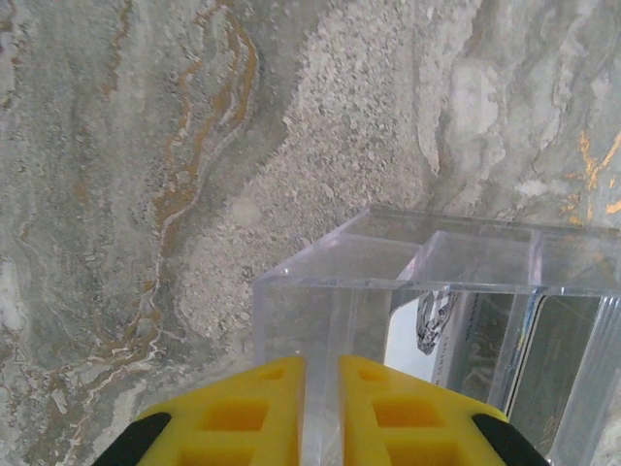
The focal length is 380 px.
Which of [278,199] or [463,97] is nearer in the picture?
[463,97]

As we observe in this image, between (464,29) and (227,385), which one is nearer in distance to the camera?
(227,385)

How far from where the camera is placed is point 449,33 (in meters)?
0.122

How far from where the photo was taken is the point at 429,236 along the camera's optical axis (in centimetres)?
13.7

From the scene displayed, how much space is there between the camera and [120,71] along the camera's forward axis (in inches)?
5.62

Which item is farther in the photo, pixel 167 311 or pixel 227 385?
pixel 167 311

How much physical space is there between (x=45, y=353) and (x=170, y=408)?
17.7cm

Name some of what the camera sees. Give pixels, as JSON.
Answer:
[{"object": "clear plastic box", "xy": [388, 282]}]

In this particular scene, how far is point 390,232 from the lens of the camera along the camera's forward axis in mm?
140

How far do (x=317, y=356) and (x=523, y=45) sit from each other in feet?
0.468

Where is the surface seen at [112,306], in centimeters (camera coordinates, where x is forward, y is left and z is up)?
(17.9, 9.6, -3.4)

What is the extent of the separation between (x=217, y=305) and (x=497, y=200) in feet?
0.399

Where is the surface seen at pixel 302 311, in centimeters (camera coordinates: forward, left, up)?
(16.3, 0.6, -3.3)

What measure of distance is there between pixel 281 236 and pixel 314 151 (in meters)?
0.036

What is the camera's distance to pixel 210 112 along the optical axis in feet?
0.466

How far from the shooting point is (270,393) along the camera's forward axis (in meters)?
0.070

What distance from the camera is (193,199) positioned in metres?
0.155

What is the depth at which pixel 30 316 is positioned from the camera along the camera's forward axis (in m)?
0.190
